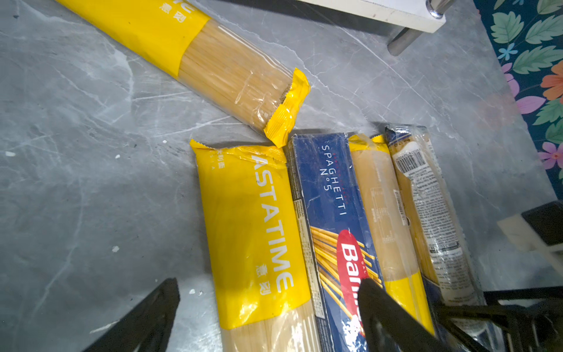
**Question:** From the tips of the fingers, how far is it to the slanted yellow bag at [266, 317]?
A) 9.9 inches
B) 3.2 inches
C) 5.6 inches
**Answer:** B

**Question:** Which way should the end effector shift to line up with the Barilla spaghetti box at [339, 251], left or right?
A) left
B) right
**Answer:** B

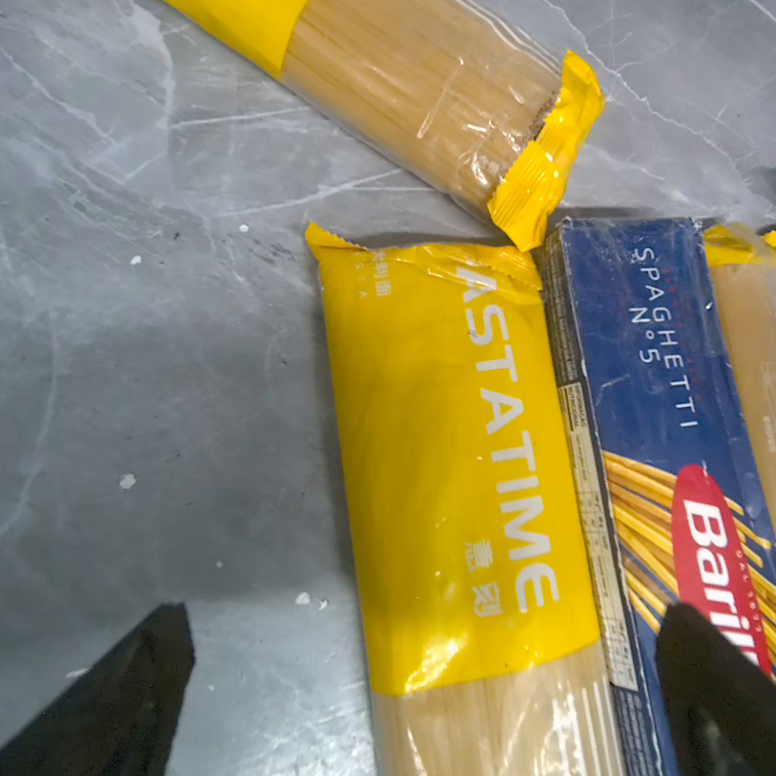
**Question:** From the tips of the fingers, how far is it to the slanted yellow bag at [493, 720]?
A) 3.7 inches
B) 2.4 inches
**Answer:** A

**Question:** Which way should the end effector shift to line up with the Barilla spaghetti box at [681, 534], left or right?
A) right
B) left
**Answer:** A

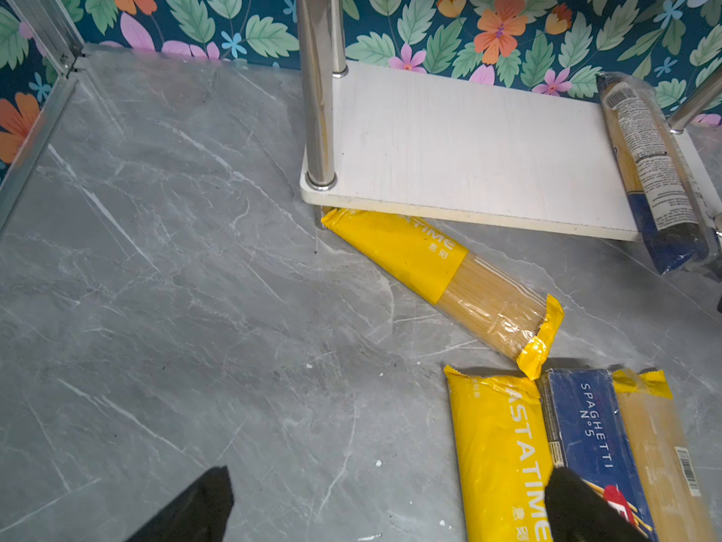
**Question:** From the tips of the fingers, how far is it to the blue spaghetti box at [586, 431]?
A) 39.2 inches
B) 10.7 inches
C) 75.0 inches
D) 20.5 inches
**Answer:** B

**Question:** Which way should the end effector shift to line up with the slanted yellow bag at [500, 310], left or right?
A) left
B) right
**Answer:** B

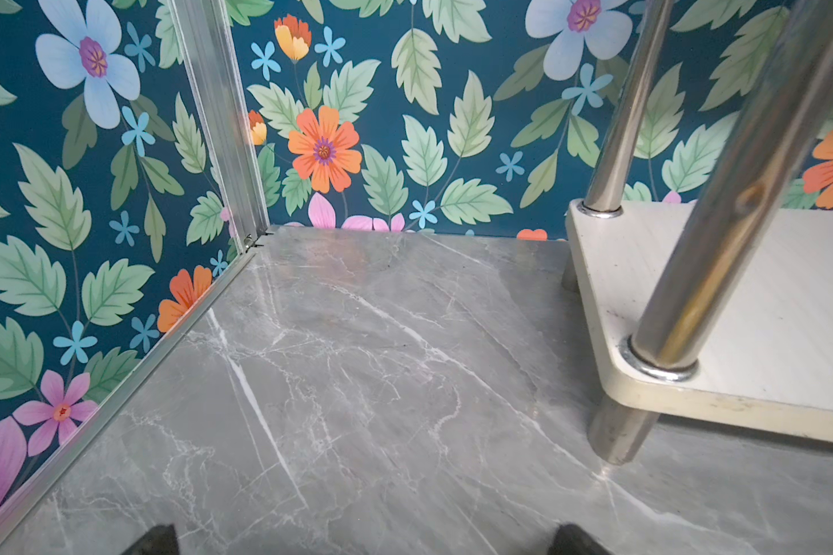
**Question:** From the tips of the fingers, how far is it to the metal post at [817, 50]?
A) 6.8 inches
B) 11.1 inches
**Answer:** A

